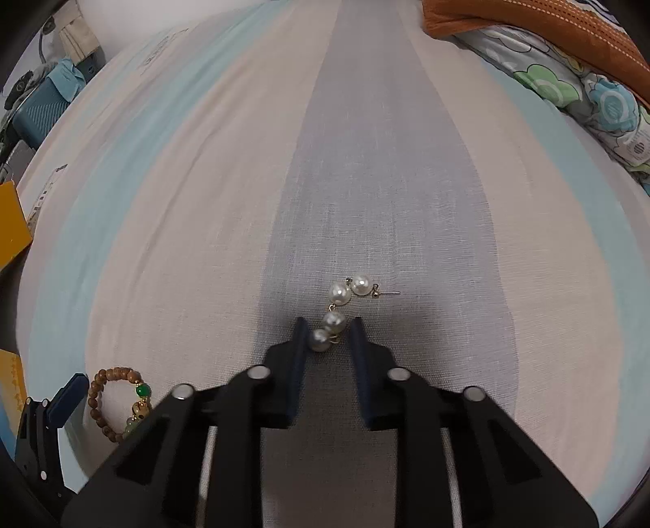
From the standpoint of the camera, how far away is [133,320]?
0.120 meters

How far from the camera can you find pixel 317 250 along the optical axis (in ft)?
0.445

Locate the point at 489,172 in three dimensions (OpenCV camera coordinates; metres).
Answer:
(0.127, -0.074, 0.162)

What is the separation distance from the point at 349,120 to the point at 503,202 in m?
0.140

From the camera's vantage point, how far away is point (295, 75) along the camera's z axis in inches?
9.10

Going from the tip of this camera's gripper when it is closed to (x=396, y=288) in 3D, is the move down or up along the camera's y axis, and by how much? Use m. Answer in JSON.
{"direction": "up", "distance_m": 0.025}

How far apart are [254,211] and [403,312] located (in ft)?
0.344

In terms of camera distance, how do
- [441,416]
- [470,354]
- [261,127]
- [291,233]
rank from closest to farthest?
1. [441,416]
2. [470,354]
3. [291,233]
4. [261,127]

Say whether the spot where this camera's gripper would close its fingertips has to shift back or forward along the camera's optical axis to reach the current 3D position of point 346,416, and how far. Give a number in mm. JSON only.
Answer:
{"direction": "back", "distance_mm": 29}

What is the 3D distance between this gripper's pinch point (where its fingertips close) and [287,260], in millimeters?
46

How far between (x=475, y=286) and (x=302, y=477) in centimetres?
13.6

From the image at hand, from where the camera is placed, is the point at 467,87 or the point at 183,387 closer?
the point at 183,387

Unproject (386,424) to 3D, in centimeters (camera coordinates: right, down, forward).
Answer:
(1.7, 4.8, 6.3)

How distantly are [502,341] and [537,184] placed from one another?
0.509 feet

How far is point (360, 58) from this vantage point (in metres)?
0.251

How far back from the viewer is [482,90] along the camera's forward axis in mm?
230

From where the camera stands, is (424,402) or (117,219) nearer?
(424,402)

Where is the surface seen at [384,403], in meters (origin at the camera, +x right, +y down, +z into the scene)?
(0.016, 0.042, 0.067)

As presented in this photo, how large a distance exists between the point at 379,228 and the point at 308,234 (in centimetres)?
4.0

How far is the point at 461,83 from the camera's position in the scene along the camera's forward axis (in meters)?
0.231

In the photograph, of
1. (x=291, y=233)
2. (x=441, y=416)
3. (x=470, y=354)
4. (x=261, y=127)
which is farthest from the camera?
(x=261, y=127)

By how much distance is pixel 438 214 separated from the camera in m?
0.144

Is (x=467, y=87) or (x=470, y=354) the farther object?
(x=467, y=87)

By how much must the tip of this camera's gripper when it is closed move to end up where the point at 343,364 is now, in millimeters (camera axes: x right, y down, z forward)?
(5, 10, -18)

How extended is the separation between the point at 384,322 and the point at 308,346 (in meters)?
0.038

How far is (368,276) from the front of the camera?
0.128m

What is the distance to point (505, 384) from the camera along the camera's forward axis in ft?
0.327
